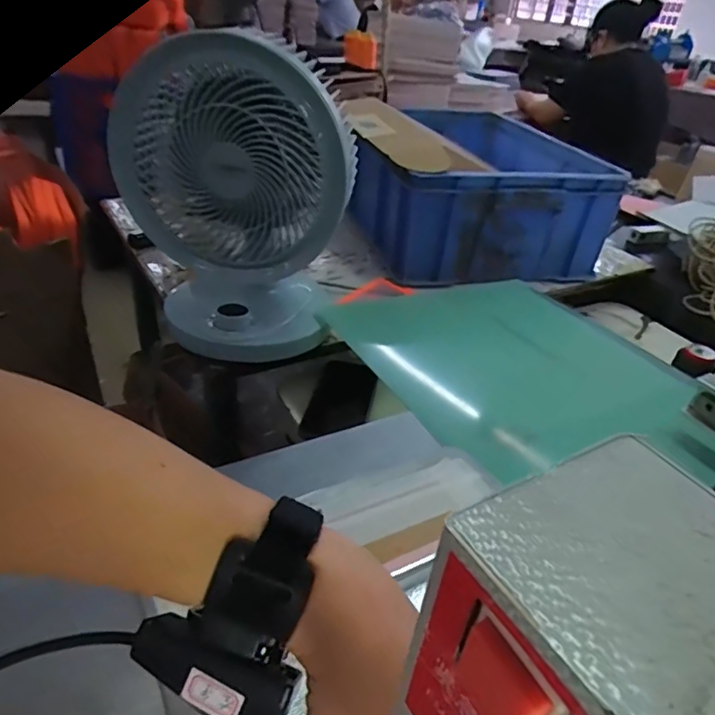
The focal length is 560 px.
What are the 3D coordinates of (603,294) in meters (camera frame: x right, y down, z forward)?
(0.399, -0.103, 0.911)

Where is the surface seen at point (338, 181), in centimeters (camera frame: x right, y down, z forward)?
(-1.8, -16.1, 51.5)

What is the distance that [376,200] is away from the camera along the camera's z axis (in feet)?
2.947

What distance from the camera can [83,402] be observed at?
0.788 ft

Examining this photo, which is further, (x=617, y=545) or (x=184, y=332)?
(x=184, y=332)

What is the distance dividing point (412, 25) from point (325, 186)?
115.3 cm

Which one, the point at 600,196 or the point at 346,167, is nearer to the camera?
the point at 346,167

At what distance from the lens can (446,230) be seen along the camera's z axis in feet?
2.542

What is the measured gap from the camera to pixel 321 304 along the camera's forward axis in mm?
665

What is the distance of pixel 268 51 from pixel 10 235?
0.726 m

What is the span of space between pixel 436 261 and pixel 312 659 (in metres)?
0.649

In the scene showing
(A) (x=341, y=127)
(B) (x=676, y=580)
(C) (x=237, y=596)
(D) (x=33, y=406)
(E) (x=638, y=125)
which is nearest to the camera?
(B) (x=676, y=580)

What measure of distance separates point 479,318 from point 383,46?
0.966 m

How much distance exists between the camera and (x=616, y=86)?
6.361 feet

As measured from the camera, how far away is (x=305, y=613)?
21.5 cm

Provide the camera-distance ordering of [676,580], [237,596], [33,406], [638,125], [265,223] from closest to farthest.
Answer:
[676,580] < [237,596] < [33,406] < [265,223] < [638,125]

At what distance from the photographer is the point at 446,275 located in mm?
818

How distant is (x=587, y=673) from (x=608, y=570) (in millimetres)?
18

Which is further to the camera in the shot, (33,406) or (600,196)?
(600,196)

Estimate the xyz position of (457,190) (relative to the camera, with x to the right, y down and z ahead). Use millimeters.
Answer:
(132, -220, 738)

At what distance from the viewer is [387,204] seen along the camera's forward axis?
0.858 metres

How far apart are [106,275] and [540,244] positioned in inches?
36.71

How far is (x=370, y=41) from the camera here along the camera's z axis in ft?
4.592
